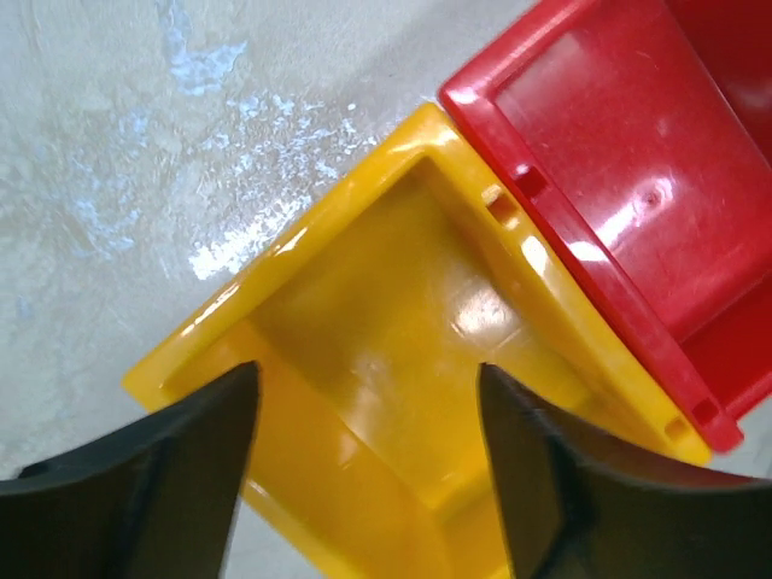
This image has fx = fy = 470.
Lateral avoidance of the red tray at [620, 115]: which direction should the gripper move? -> Left
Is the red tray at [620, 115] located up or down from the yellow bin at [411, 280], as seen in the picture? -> Up
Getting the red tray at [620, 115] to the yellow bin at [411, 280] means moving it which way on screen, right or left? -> Left
